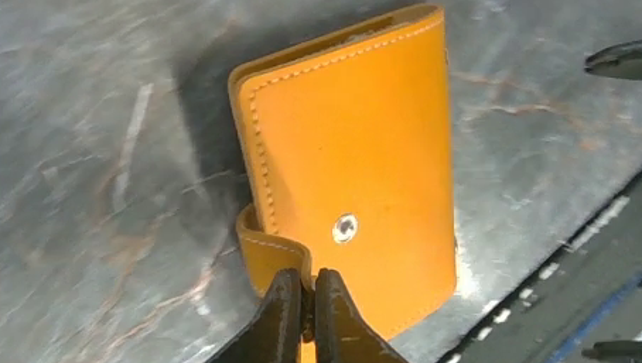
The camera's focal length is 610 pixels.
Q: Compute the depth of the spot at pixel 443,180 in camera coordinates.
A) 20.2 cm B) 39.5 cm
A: A
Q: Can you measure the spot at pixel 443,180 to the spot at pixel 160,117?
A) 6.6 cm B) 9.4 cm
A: B
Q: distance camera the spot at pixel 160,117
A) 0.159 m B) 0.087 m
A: A
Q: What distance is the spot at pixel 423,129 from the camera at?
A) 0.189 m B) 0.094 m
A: A
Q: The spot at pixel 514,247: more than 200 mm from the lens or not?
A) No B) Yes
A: B
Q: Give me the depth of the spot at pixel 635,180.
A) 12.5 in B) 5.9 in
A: A
